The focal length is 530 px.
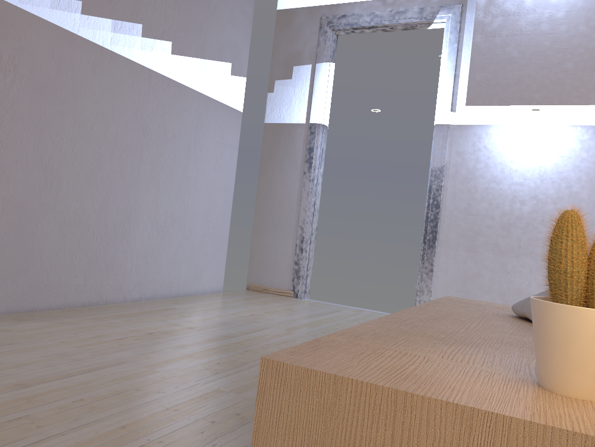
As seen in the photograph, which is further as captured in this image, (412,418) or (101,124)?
(101,124)

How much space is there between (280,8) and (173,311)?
2583 millimetres

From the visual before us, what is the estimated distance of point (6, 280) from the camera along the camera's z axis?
229 centimetres

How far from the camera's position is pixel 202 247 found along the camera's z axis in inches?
139

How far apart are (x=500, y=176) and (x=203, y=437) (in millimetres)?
2712

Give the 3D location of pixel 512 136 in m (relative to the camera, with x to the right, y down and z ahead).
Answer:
(1.35, -0.55, 3.32)

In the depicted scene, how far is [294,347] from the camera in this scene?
88 cm

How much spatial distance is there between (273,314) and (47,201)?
53.7 inches

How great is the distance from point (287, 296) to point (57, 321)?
1925 millimetres

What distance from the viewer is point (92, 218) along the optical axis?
8.79 ft

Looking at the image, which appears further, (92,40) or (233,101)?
(233,101)

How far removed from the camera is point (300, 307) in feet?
11.4

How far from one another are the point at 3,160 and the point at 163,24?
126 cm

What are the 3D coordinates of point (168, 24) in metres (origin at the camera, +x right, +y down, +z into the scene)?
(-0.75, -1.15, 3.05)

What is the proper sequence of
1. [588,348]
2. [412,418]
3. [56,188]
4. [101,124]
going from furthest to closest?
1. [101,124]
2. [56,188]
3. [588,348]
4. [412,418]

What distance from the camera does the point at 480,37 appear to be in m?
3.23

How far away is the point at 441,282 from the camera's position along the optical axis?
11.3 feet

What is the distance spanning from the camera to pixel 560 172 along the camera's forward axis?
319 cm

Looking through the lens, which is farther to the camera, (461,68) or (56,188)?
(461,68)

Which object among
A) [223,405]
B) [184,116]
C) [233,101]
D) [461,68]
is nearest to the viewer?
[223,405]

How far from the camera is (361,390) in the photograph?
72 centimetres

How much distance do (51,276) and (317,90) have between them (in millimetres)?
2313

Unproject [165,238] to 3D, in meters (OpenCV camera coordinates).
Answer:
(-0.80, 0.09, 3.19)
